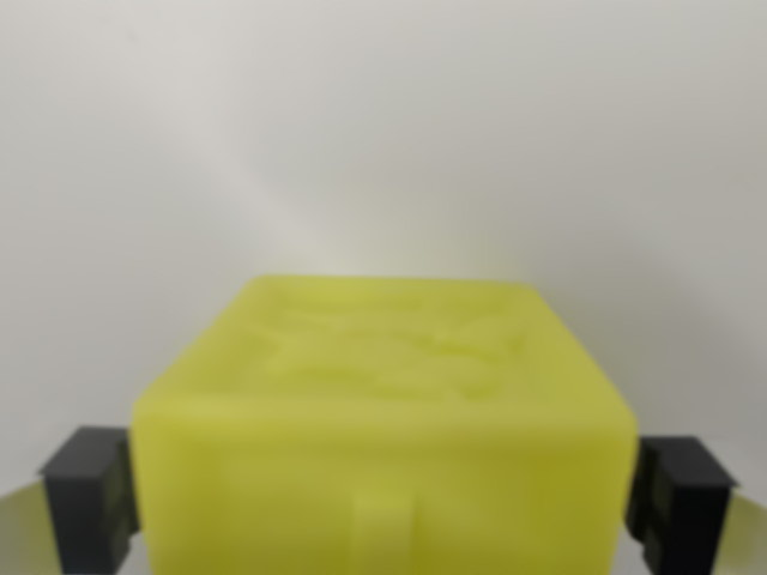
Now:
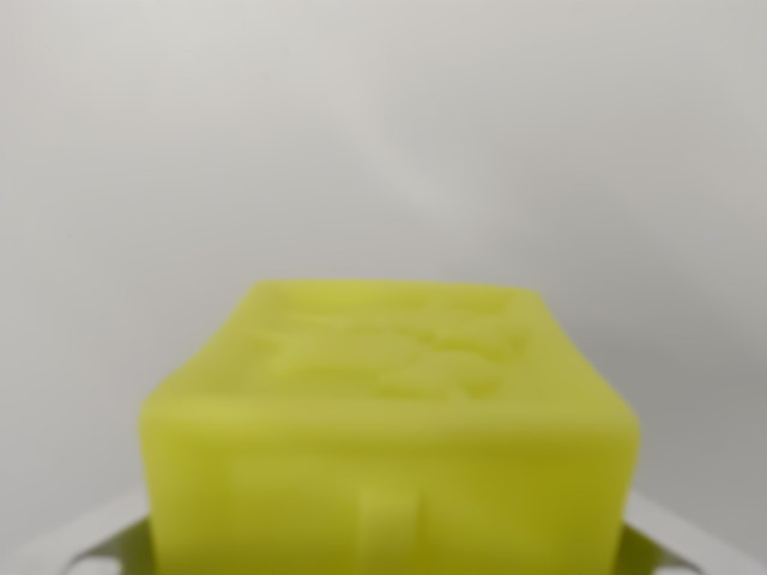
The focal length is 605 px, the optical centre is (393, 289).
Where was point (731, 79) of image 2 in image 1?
out of view
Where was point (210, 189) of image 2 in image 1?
[29, 263]
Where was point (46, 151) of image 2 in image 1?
out of view
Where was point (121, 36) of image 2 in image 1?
out of view
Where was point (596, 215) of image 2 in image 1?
out of view
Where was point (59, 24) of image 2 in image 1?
out of view
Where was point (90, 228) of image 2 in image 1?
out of view
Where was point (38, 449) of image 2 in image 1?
out of view
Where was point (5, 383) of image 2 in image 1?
out of view
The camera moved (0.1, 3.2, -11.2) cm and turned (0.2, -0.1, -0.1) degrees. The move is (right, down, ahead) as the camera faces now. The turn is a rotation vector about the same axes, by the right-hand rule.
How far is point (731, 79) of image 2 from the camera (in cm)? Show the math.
In image 1: out of view, so can't triangulate
Depth by eye ≈ 21.3 cm
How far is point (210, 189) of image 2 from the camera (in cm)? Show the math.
In image 1: (29, 263)
Lens distortion: small
Corrected for the turn = (29, 263) rotated by (-0.2, 0.1, 0.1) degrees = (31, 265)
Shift in x = 31 - 210 = -179 px
Pixels from centre = 31 - 393 = -362 px
Depth = (focal length × move right - pixels from centre × move ahead) / shift = (605 × 0.1 - (-362) × (-11.2)) / (-179) = (60.5 - 4054.4) / (-179) = -3993.9 / (-179) = 22.3 cm
